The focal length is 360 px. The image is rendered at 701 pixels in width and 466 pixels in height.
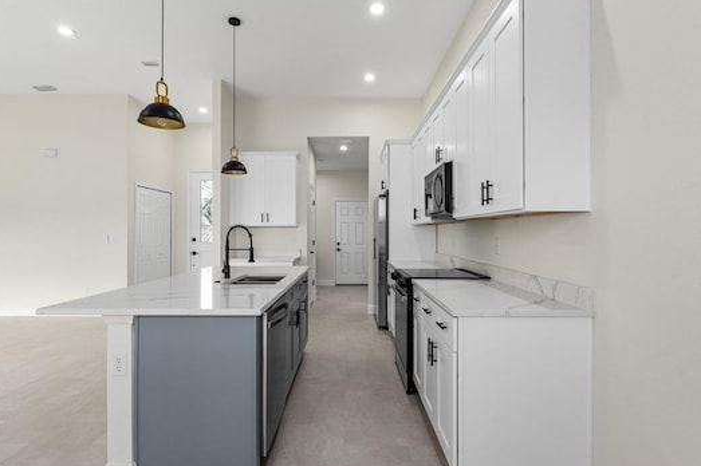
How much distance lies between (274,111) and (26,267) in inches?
184

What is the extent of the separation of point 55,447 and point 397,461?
2099 mm

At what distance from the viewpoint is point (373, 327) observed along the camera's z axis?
5107mm

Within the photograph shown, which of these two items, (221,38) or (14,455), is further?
(221,38)

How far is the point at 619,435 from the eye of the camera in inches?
62.2

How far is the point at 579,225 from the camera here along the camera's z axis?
73.2 inches

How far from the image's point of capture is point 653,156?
142 centimetres

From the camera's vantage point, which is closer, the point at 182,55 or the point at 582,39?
the point at 582,39

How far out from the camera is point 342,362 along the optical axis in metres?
3.70

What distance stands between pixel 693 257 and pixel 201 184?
7292 mm

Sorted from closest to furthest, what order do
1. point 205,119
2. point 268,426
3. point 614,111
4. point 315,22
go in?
point 614,111 → point 268,426 → point 315,22 → point 205,119

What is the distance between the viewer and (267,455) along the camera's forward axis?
2117 millimetres

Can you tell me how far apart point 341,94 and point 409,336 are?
4.20m

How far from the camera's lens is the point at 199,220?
7.20 meters

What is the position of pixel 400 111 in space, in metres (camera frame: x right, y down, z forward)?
(0.80, -1.99, 5.95)

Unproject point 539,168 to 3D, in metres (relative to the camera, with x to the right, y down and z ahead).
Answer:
(0.91, -0.31, 1.77)

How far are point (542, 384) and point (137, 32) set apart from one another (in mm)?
4904

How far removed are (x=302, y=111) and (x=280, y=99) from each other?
1.31ft

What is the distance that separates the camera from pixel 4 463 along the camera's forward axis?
6.69 ft

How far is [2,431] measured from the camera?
236 cm

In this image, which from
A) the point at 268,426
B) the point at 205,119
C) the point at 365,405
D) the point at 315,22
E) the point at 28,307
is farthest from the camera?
the point at 205,119

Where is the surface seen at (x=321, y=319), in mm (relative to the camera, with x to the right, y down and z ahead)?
(-462, 1326, 5558)

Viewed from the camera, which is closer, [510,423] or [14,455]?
[510,423]
